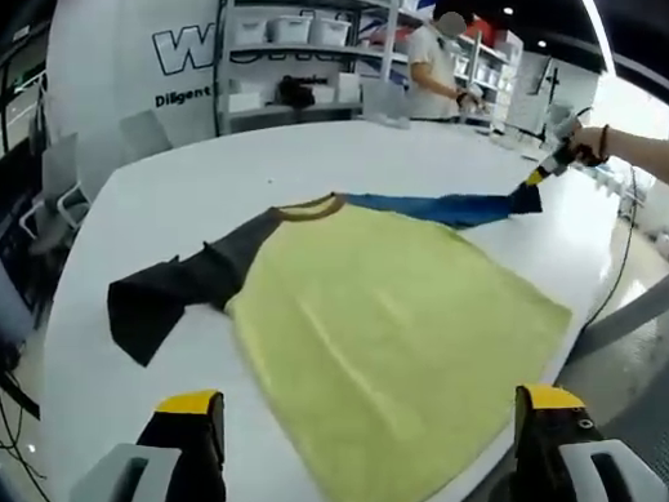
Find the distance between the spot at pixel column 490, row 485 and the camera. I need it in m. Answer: ~0.130 meters
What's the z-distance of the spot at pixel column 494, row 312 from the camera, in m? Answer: ~0.284 meters
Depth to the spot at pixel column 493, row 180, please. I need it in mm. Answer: ~687 millimeters
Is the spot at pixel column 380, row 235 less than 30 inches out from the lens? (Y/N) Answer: Y
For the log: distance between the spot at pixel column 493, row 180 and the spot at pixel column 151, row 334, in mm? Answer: ~853 millimeters
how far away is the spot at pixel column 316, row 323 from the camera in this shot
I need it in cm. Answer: ~27.3 centimeters
